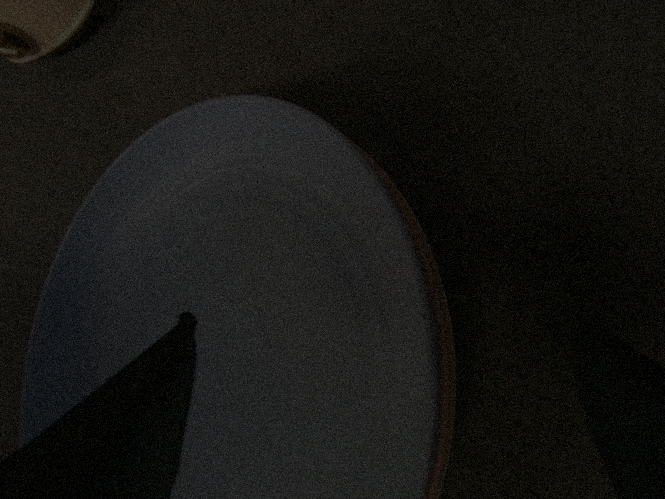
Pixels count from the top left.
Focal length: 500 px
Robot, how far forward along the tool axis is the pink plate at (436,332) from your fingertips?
37 mm
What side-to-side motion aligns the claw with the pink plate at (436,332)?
Right: 21 mm
